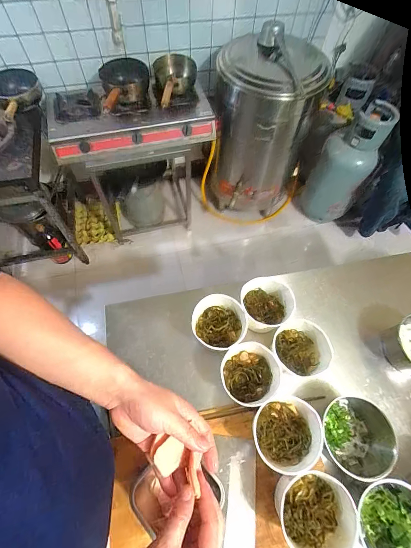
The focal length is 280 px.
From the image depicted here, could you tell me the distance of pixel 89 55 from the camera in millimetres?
1164

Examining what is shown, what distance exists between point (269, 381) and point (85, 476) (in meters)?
0.378

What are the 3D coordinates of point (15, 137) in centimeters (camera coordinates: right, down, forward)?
(-74.8, -53.7, 108.2)

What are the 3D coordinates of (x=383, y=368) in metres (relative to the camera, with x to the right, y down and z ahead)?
(0.411, 0.218, 0.634)

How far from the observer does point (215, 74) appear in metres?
1.333

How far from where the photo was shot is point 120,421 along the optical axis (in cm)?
36.0

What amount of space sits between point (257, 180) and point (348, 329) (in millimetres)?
1100

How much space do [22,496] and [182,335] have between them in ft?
1.461

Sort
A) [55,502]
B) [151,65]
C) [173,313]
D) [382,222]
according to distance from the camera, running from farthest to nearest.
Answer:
[382,222]
[151,65]
[173,313]
[55,502]

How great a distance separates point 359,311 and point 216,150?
3.810ft

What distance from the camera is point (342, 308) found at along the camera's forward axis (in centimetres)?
70.0

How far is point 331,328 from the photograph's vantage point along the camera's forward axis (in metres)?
0.672

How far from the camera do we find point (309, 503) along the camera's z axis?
457mm

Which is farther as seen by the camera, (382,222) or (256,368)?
(382,222)

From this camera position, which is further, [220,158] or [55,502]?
[220,158]

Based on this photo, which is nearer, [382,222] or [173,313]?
[173,313]

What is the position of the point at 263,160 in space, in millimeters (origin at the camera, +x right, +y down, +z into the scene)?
(305, -595, 1440)

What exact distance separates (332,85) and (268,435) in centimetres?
195.6

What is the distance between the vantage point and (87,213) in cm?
176.3

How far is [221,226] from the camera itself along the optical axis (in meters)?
1.791

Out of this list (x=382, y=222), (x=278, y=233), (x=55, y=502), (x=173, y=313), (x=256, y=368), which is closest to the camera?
(x=55, y=502)

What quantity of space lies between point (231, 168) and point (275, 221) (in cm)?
47.8

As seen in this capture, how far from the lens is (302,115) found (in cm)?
116.1
